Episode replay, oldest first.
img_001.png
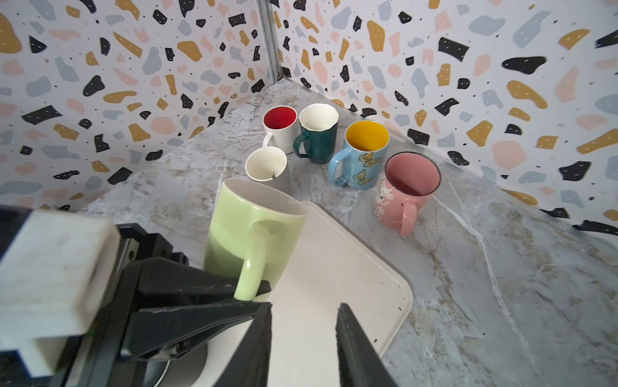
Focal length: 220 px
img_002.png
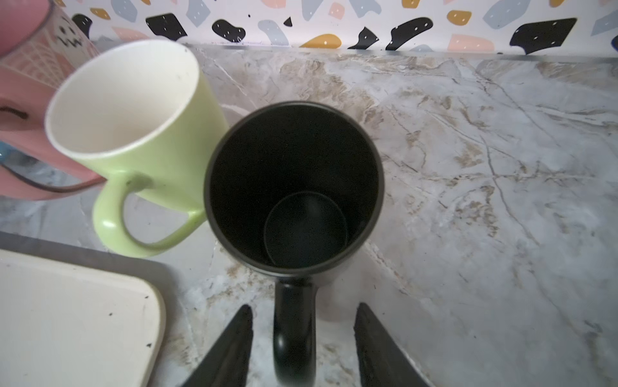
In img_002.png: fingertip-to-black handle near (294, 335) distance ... 0.9 cm
